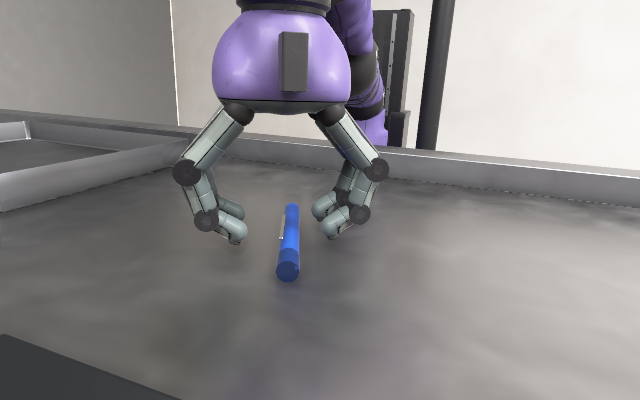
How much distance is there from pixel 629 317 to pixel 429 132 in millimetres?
788

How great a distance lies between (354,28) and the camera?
1.428 feet

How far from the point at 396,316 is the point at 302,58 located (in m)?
0.150

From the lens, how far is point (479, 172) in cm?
47.7

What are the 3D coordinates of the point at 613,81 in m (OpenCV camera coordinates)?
(1.531, -0.618, 1.989)

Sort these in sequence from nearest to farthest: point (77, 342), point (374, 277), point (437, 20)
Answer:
point (77, 342) → point (374, 277) → point (437, 20)

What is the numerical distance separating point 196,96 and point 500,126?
6.969 feet

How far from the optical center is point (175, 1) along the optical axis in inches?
107.68

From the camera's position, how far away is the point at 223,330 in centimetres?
19.1

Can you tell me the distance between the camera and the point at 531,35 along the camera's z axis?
205.9 cm

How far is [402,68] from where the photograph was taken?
40.18 inches

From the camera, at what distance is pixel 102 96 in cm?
229.0

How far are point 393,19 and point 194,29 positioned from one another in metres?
2.199

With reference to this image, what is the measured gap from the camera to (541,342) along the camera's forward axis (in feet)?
0.633

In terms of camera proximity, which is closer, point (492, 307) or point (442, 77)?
point (492, 307)

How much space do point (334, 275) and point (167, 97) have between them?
2.894 metres

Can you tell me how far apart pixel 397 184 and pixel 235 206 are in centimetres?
25.5

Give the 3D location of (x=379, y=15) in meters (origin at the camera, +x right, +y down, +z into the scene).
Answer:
(0.157, -0.487, 1.005)

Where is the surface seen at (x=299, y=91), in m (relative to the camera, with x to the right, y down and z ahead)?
(-0.011, -0.060, 0.212)

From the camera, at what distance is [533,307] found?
0.224m

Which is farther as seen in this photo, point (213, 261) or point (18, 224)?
point (18, 224)

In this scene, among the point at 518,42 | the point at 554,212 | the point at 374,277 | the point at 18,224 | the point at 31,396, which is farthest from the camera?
the point at 518,42

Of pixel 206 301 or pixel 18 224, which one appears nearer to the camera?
pixel 206 301
